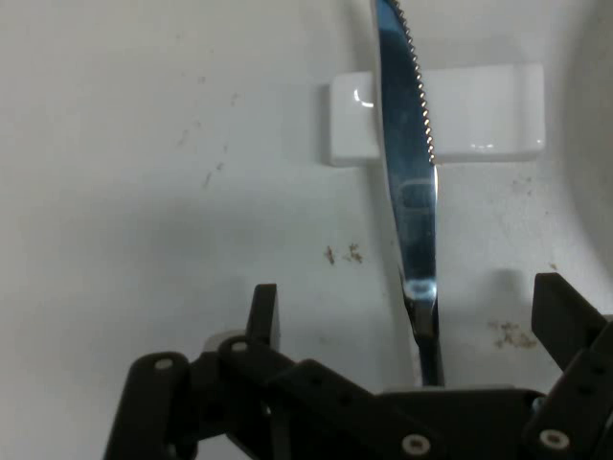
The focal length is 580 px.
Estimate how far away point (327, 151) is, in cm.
22.1
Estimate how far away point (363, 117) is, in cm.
20.5
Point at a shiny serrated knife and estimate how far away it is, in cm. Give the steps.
Location: (407, 172)
Edges: (388, 195), (436, 189)
Apparent size = √((436 − 388)² + (195 − 189)²) = 48 px
Physical size ≈ 1.7 cm
Depth = focal length × physical size / apparent size = 580 × 1.7 / 48 = 20.5 cm
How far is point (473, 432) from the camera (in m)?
0.10
